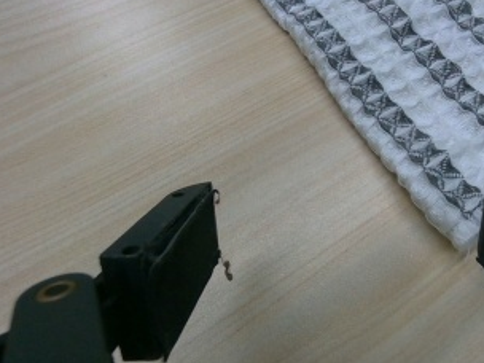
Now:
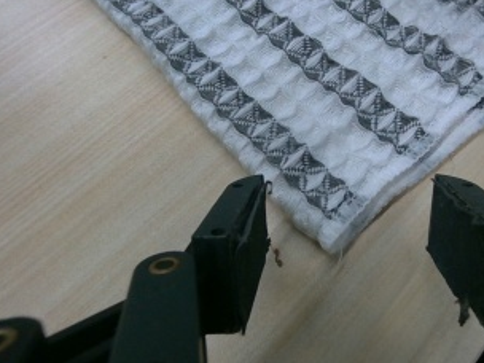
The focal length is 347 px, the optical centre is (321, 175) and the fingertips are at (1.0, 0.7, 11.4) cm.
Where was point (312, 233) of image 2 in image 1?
[446, 228]
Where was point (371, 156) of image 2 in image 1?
out of view
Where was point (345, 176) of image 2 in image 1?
[479, 186]
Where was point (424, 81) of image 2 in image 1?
out of view
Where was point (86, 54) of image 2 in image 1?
[245, 41]
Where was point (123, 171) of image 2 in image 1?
[270, 143]
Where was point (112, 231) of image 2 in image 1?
[257, 192]
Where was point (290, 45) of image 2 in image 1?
[433, 65]
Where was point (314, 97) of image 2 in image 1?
[451, 113]
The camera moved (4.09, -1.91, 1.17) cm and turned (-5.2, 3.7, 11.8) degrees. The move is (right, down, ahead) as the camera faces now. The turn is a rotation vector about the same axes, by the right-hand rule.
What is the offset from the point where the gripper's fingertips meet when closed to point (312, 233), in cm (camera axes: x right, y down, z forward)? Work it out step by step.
Same point in image 1: (446, 228)
Lens distortion: small
Corrected for the turn = (446, 228) rotated by (5.2, -3.7, -11.8) degrees = (425, 172)
Disparity in x = 425 - 312 = 113 px
Pixels from centre = 425 - 321 = 104 px
Depth = (focal length * move right - pixels from centre * move ahead) / disparity = (347 * 4.09 - 104 * 1.17) / 113 = (1419.23 - 121.68) / 113 = 1297.55 / 113 = 11.5 cm
Right of the camera = (x - centre x) * depth / focal length = (312 - 321) * 11.5 / 347 = -0.3 cm
Down from the camera = (y - centre y) * depth / focal length = (233 - 175) * 11.5 / 347 = 1.9 cm
From the fingertips = (right, down, depth) - fingertips = (-0.3, 1.9, 11.5) - (1.0, 0.7, 11.4) = (-1.3, 1.2, 0.1) cm
Is that point where the fingertips would close? maybe
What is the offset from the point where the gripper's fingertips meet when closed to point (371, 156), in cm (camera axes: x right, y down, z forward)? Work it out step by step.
Same point in image 1: out of view, so can't triangulate
Depth by eye: about 12.5 cm
Right of the camera = (x - centre x) * depth / focal length = (371 - 321) * 12.5 / 347 = 1.8 cm
Down from the camera = (y - centre y) * depth / focal length = (156 - 175) * 12.5 / 347 = -0.7 cm
From the fingertips = (right, down, depth) - fingertips = (1.8, -0.7, 12.5) - (1.0, 0.7, 11.4) = (0.8, -1.4, 1.1) cm
Is that point where the fingertips would close? no
